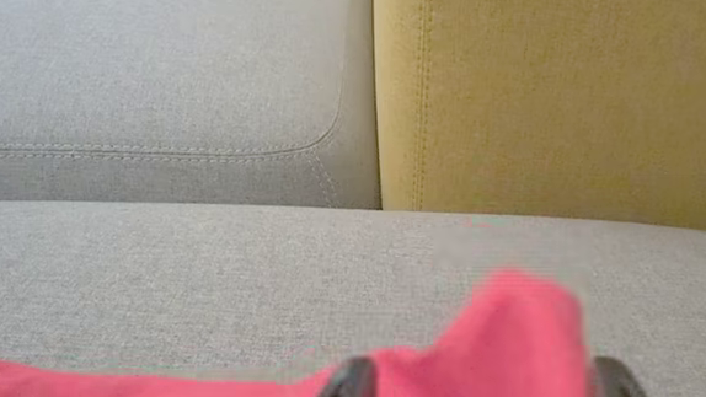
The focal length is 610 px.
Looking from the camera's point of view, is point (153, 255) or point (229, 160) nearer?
point (153, 255)

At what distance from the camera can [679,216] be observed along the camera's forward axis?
457mm

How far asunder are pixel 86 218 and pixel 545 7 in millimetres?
290

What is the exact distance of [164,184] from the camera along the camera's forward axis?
0.511 m

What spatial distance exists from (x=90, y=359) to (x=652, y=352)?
0.226 meters

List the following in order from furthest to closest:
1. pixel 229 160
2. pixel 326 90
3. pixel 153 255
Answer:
pixel 326 90, pixel 229 160, pixel 153 255

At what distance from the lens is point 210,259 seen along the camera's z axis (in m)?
0.306

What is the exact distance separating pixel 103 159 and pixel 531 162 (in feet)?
1.048

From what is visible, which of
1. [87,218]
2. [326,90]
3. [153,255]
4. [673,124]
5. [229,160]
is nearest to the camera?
[153,255]

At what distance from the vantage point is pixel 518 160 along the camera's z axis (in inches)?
17.39

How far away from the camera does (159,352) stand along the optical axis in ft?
0.784

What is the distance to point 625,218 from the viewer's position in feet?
1.501

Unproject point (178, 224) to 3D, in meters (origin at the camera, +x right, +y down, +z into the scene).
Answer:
(-0.088, 0.015, 0.340)

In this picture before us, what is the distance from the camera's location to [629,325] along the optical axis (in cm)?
26.1

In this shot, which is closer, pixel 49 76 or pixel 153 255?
pixel 153 255

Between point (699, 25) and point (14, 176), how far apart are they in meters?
0.495

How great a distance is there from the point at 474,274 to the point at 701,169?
254 mm

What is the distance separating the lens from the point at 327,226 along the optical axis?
34.2 cm

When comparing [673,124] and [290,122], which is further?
[290,122]

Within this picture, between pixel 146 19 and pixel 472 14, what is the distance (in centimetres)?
40.3

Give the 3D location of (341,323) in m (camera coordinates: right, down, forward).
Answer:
(-0.005, 0.052, 0.256)

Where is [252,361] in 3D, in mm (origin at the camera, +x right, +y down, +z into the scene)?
(-38, 62, 233)

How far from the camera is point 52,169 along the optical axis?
0.511 meters
